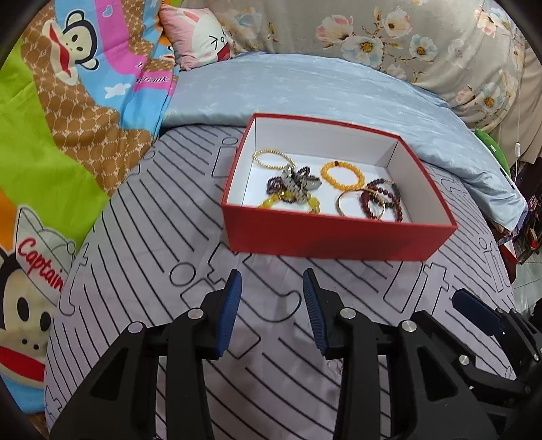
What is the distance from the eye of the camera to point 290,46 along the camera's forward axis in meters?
0.781

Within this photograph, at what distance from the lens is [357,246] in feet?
0.577

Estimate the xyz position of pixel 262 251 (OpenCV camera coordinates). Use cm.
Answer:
(-0.8, 3.0, 19.4)

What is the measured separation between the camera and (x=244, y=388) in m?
0.122

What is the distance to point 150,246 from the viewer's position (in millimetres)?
193

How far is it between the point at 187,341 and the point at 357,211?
23.2 cm

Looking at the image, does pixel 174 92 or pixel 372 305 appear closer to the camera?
pixel 372 305

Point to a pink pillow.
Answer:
(199, 35)

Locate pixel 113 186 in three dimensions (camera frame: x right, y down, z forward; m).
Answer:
(-0.282, -0.060, 0.293)

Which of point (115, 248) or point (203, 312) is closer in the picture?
point (203, 312)

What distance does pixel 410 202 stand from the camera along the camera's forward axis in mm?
240

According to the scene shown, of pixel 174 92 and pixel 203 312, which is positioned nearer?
pixel 203 312

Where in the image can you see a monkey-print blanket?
(68, 112)

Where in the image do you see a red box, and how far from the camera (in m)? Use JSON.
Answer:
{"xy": [332, 233], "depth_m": 0.162}

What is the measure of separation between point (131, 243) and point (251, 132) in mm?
199

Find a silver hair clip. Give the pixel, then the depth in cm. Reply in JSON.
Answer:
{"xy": [300, 180], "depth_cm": 24.4}

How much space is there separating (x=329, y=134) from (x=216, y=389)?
33.0cm

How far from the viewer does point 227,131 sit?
344 mm

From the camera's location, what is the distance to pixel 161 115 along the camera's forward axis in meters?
0.337

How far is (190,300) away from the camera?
164 mm

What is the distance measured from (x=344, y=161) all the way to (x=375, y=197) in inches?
3.57

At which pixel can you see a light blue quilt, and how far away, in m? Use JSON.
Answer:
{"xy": [321, 91], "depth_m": 0.449}

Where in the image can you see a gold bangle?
(358, 202)
